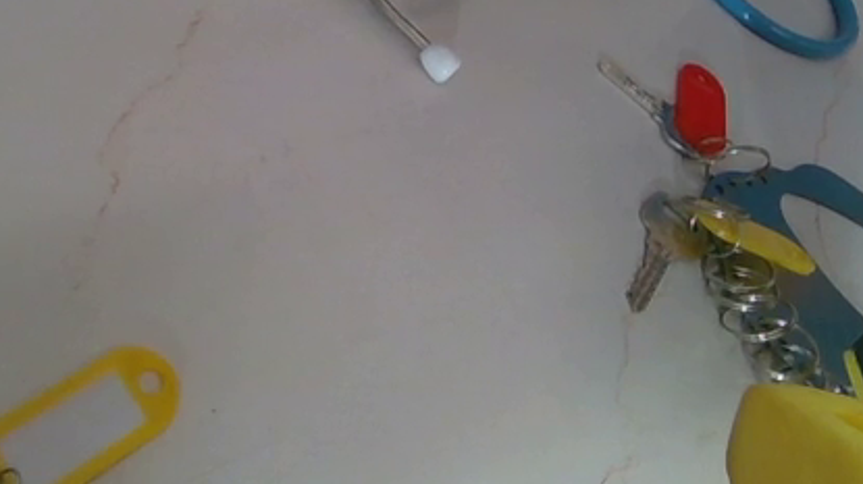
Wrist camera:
the depth move for the red tag at (701, 96) to reach the yellow tag at (109, 408), relative to the camera, is closer
Compared with the red tag at (701, 96), the yellow tag at (109, 408) sits to the left in the photo.
The vertical direction in the picture that takes the yellow tag at (109, 408) to the red tag at (701, 96) is up.
